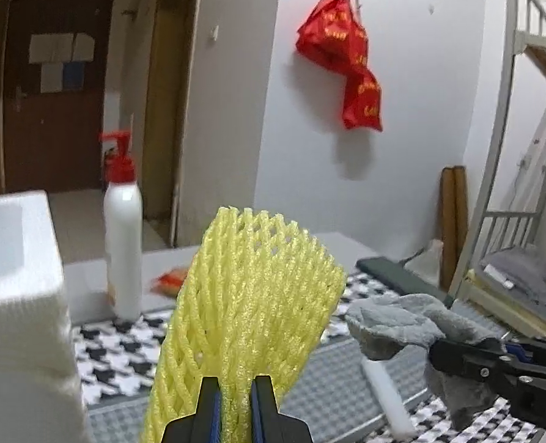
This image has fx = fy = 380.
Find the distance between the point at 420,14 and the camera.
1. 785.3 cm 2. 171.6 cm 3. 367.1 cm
2
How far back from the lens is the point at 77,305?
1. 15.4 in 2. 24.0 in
1
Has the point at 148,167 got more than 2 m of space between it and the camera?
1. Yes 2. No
1
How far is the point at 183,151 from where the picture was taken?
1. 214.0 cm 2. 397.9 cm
1
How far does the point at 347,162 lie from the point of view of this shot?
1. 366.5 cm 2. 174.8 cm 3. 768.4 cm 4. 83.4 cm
2
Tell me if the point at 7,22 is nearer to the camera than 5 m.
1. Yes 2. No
1
